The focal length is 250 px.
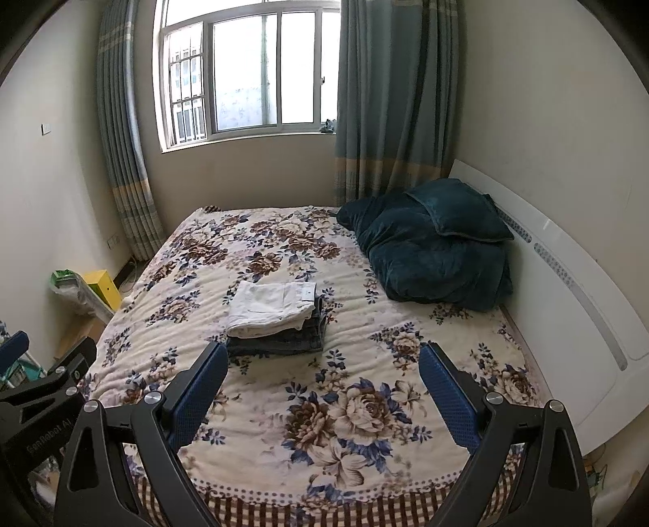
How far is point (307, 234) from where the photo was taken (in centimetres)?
134.3

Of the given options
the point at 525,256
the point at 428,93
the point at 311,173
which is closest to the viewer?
the point at 525,256

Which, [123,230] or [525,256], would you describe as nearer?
[525,256]

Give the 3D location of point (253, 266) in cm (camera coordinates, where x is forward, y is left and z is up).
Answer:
(113.1, 31.3, 5.5)

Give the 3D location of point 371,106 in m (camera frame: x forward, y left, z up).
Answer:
(1.200, -0.308, 1.042)

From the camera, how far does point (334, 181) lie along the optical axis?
1.590 meters

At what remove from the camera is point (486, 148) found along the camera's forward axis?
3.304 feet

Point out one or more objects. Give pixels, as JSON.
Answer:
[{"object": "white headboard", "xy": [568, 308]}]

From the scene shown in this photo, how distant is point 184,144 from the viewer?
4.995 ft

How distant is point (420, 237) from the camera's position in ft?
3.017

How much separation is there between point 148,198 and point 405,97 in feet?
6.773

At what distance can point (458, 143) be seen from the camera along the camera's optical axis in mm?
1271

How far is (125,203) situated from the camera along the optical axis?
1543 millimetres

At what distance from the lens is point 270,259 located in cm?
117.5

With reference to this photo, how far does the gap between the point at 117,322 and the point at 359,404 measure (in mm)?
1078

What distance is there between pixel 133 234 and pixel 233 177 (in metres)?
1.130

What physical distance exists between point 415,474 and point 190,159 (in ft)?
7.034

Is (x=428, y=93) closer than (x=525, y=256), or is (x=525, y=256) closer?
(x=525, y=256)
